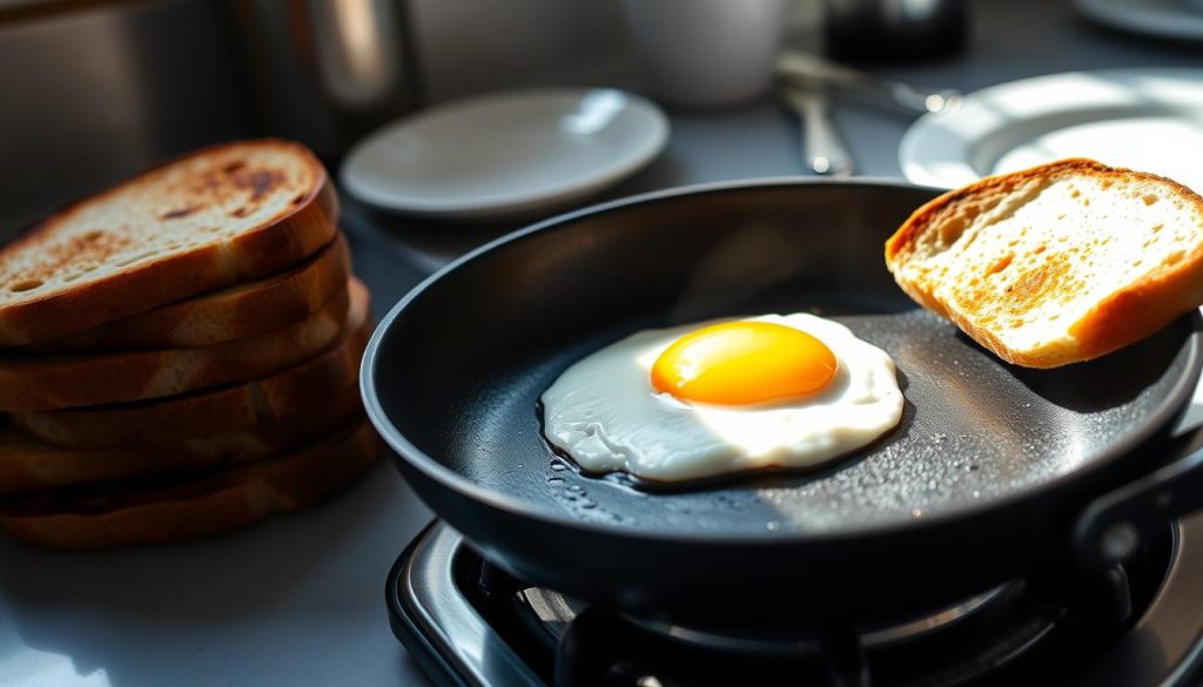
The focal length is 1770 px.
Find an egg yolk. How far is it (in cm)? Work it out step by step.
Location: (744, 364)
Edge pixels: (652, 366), (835, 359)
Apparent size = √((835 − 652)² + (366 − 359)²) = 183 px
Actual size ≈ 5.2 cm
Depth = focal length × actual size ÷ apparent size = 1770 × 5.2 ÷ 183 = 50.3 cm
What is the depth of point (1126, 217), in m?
0.489
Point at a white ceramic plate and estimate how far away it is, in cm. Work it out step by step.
Location: (505, 154)
Edge pixels: (342, 179), (666, 128)
Apparent size = √((666 − 342)² + (179 − 128)²) = 328 px
Actual size ≈ 13.5 cm
Depth = focal length × actual size ÷ apparent size = 1770 × 13.5 ÷ 328 = 72.9 cm
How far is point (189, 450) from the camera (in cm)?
53.4
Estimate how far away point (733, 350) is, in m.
0.507
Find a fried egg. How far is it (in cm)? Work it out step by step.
Location: (721, 399)
Edge pixels: (545, 413), (895, 382)
Apparent size = √((895 − 545)² + (413 − 382)²) = 351 px
Actual size ≈ 9.9 cm
Depth = focal length × actual size ÷ apparent size = 1770 × 9.9 ÷ 351 = 49.9 cm
